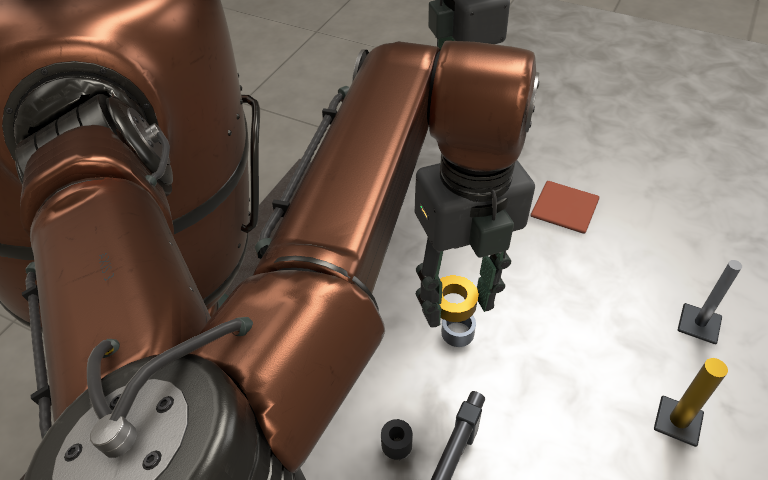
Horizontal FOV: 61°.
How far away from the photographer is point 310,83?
2745 millimetres

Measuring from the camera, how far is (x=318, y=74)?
2.788 meters

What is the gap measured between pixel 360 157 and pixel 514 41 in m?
1.076

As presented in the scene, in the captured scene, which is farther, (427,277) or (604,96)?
(604,96)

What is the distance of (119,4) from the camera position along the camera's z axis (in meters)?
0.611

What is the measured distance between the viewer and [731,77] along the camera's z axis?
4.192ft

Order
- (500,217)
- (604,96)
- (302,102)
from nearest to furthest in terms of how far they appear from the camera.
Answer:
(500,217) → (604,96) → (302,102)

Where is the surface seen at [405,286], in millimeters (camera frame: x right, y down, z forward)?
(32, 68, 951)

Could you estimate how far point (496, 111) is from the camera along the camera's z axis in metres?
0.477

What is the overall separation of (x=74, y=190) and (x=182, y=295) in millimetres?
154

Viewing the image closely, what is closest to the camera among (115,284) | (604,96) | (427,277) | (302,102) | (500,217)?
(115,284)

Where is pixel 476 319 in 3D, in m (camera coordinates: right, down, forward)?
(0.130, 0.112, 0.910)

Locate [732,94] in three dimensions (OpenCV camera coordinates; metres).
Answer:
(0.667, -0.279, 1.241)

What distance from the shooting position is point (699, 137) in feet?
3.804

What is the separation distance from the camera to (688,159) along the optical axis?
112.1 centimetres

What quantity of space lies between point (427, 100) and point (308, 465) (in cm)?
48.6

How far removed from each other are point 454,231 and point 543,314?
39.5 centimetres

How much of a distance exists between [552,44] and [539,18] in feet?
0.349

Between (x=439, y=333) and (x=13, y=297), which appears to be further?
(x=439, y=333)

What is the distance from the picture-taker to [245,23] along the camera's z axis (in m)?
3.079

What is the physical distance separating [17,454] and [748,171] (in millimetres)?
1803

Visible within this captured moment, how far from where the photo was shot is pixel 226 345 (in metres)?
0.319

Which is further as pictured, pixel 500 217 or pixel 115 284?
pixel 500 217
